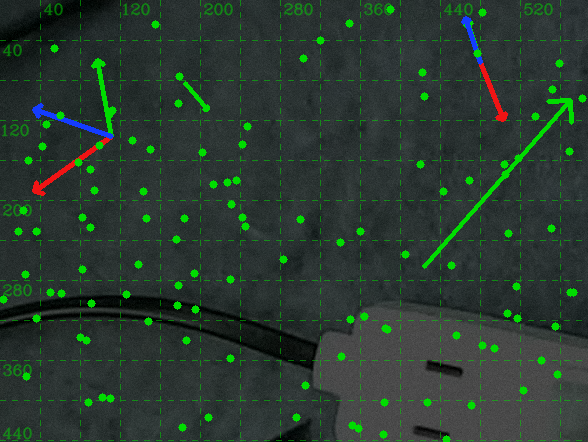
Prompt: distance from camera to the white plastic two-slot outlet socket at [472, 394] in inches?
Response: 6.1 inches

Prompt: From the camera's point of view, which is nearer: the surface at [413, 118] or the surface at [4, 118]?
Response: the surface at [413, 118]

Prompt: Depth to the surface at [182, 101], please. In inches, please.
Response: 7.8 inches

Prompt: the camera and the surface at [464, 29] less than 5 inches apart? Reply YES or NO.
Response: NO

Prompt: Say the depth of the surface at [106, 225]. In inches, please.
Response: 8.0 inches

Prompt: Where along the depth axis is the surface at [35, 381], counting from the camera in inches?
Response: 8.2 inches

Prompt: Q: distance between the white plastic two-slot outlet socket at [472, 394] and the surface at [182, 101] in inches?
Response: 3.4 inches

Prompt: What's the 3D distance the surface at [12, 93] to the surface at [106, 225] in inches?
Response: 1.4 inches

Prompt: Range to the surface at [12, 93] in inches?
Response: 8.3 inches

